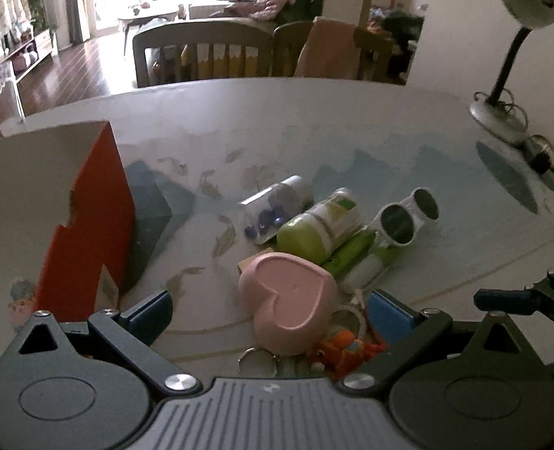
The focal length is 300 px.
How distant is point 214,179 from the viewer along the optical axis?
1.108ft

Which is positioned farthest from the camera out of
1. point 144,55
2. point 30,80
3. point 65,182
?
point 30,80

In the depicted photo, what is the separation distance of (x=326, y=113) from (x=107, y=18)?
16.236ft

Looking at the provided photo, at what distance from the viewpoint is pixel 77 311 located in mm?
152

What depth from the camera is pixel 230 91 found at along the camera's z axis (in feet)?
1.61

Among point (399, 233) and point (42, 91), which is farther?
point (42, 91)

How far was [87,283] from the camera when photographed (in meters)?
0.17

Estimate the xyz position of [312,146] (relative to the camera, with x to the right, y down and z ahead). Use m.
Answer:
(0.048, -0.106, 0.400)

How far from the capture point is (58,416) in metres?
0.04

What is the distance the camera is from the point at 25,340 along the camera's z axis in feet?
0.20

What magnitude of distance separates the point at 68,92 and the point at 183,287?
297.9 cm

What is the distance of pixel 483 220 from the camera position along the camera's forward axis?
339 millimetres

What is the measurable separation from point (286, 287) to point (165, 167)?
23.3 centimetres

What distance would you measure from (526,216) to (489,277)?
0.619ft

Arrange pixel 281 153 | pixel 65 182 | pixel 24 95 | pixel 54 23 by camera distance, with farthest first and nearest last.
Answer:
pixel 54 23 → pixel 24 95 → pixel 281 153 → pixel 65 182

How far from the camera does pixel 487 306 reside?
7.58 inches

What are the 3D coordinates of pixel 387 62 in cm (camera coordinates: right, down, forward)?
(42.0, -61.1, 98.0)

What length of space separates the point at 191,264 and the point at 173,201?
3.33 inches

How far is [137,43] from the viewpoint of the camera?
76.6 centimetres

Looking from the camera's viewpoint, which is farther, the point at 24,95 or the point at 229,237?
the point at 24,95

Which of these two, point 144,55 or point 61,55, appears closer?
point 144,55

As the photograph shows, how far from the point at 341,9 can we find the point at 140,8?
2471mm

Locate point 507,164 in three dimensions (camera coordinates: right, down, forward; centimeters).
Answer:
(44.4, -11.5, 45.5)
